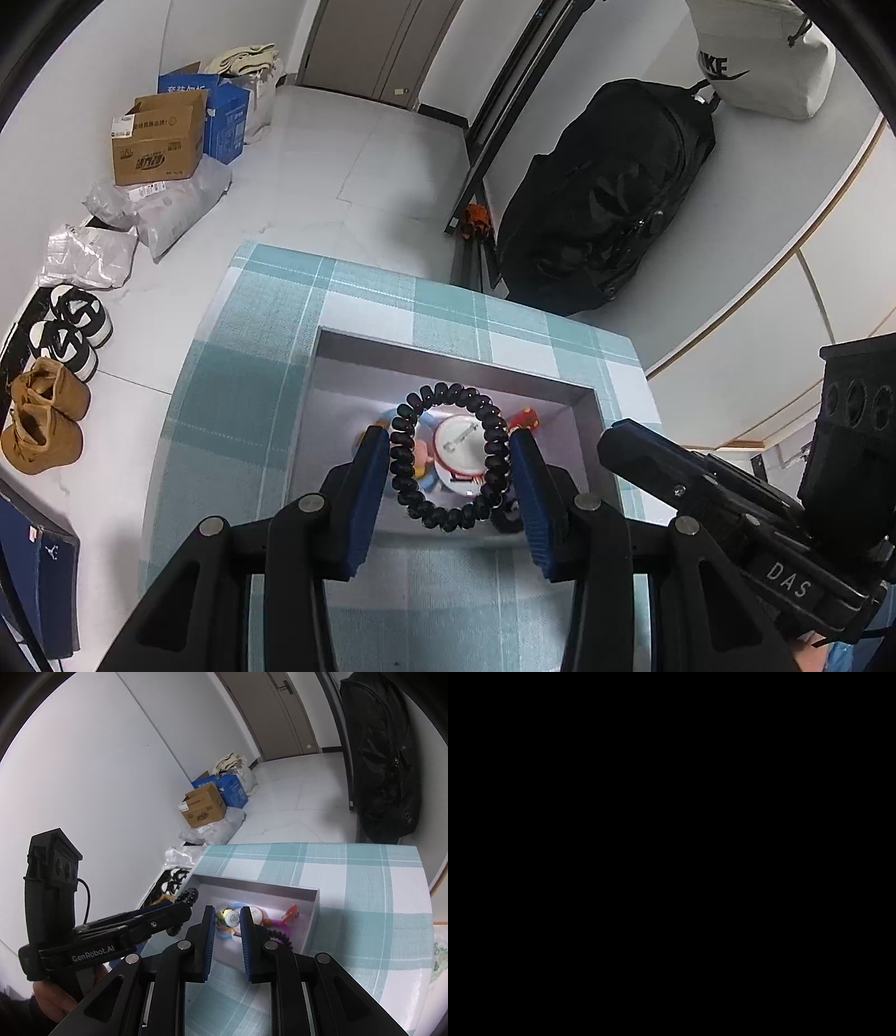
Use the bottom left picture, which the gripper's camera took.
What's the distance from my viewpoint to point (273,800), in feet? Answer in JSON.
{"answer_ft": 4.2}
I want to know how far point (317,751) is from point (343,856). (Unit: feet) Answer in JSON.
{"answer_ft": 7.6}
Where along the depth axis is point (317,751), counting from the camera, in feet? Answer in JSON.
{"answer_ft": 5.5}
